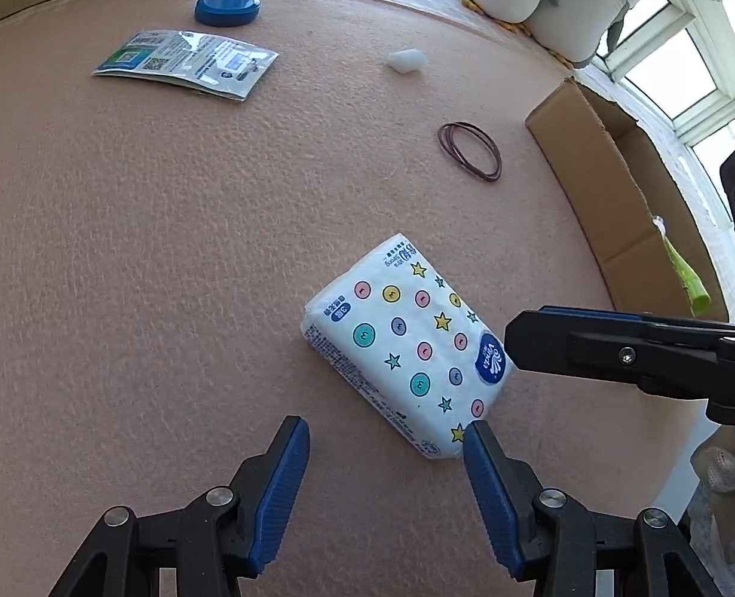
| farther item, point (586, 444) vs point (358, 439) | point (586, 444) |
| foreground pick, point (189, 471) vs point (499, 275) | point (189, 471) |
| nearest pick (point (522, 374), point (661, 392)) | point (661, 392) |
